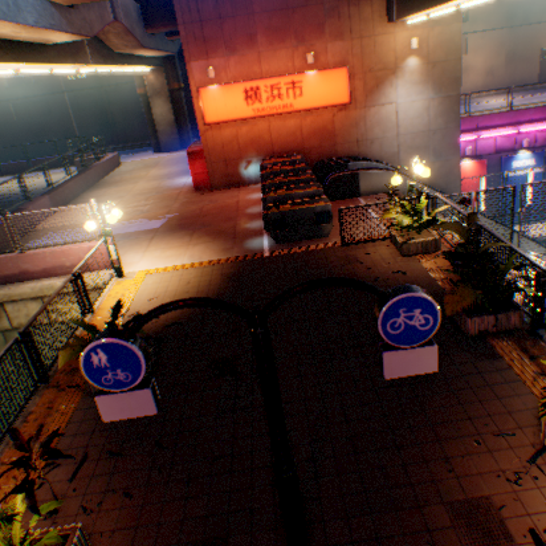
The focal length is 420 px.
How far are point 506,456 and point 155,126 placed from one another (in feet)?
104

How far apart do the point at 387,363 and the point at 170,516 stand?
3.77 metres

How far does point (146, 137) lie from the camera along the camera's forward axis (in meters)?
42.4

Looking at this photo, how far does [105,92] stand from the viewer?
42191 mm

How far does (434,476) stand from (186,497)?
326 cm

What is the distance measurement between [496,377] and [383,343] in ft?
13.5

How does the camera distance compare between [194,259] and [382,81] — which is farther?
[382,81]

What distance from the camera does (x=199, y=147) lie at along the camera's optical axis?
19832 mm

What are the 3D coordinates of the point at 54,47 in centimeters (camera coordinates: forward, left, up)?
(1359, 732, 765)

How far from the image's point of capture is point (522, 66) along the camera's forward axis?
4088 cm

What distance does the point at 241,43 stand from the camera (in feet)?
57.0

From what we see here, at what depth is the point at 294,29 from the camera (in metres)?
17.2

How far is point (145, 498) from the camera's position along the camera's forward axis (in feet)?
20.2

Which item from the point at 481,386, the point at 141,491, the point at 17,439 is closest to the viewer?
the point at 17,439

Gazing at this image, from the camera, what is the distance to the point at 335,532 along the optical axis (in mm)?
5355

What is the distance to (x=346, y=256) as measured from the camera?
1176cm

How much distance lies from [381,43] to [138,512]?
18.8 m

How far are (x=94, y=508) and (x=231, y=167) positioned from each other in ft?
52.4

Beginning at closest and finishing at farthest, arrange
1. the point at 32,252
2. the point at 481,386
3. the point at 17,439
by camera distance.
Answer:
the point at 17,439
the point at 481,386
the point at 32,252

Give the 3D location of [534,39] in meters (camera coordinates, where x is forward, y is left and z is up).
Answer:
(39.71, -26.40, 23.68)

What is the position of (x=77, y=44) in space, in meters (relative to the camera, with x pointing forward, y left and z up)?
(15.36, 7.43, 8.76)

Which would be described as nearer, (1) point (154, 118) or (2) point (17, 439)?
(2) point (17, 439)

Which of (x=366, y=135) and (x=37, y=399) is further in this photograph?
(x=366, y=135)
